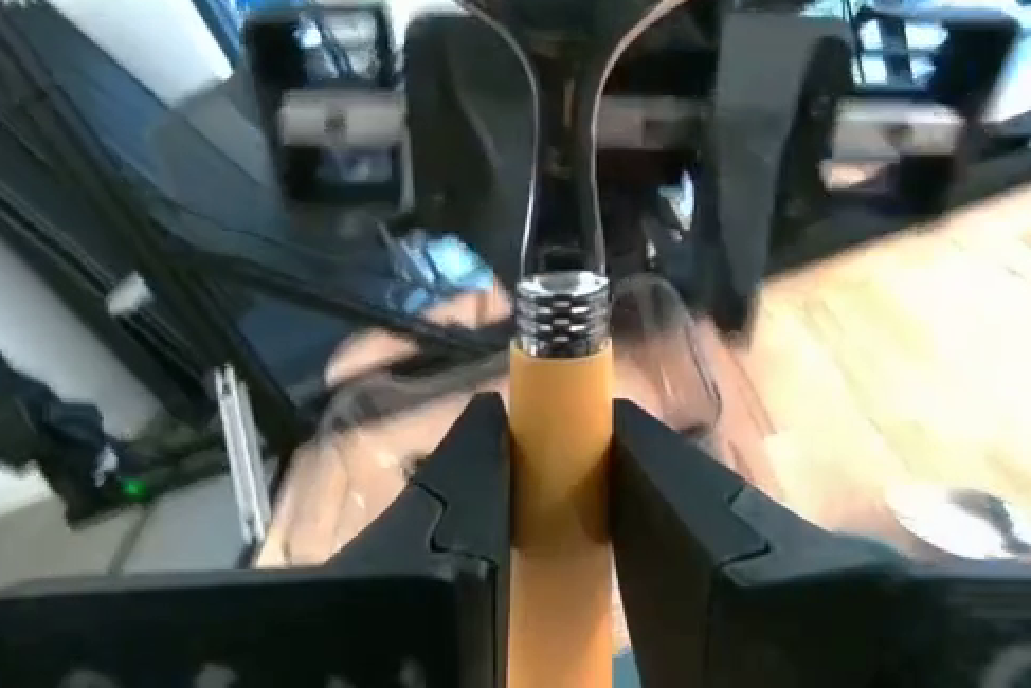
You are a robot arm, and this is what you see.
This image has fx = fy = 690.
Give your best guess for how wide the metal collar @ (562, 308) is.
About 0.013 meters.

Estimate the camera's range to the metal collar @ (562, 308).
About 0.089 meters.

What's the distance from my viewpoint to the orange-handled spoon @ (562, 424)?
About 0.090 meters.

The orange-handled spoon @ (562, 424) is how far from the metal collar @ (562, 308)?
About 0.015 meters.

